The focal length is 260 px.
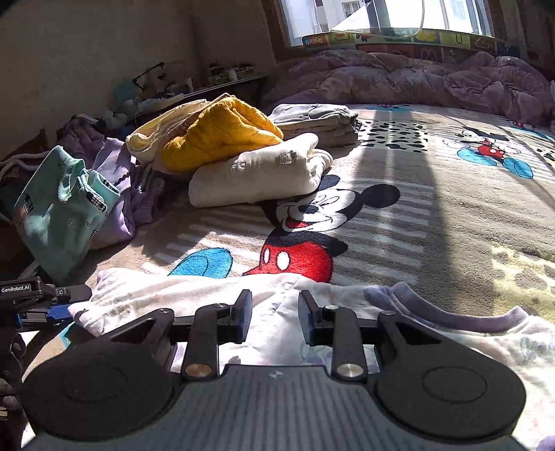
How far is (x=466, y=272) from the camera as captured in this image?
7.66 inches

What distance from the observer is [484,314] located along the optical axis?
155 millimetres

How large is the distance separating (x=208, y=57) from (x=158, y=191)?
186.5 cm

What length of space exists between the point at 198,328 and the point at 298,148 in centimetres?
31.6

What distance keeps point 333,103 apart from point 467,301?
1.167 meters

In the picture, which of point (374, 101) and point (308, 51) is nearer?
point (374, 101)

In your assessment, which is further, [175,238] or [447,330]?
[175,238]

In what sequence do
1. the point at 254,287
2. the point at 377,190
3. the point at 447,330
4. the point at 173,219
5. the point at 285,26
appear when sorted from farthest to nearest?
the point at 285,26, the point at 173,219, the point at 377,190, the point at 254,287, the point at 447,330

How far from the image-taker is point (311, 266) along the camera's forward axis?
0.250m

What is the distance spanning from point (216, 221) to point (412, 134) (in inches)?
20.73

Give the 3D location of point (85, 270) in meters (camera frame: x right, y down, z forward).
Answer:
(-0.296, 0.055, 0.324)

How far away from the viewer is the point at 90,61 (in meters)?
1.040

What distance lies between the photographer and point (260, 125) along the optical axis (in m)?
0.444

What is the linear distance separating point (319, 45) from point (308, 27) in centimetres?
17.8

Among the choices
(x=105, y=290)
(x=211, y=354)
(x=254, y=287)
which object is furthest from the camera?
(x=105, y=290)

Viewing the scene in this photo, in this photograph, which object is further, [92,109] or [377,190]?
[92,109]

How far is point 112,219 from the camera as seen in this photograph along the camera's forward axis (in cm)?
34.7

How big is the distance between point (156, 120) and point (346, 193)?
38.7cm

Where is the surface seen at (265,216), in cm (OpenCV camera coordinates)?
(-1.2, -2.5, 34.8)

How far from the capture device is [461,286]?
18.5 cm

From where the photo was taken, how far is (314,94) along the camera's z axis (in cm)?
115.7

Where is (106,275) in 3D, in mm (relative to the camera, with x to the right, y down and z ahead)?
(-209, 50, 271)

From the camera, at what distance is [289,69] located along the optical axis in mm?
1344
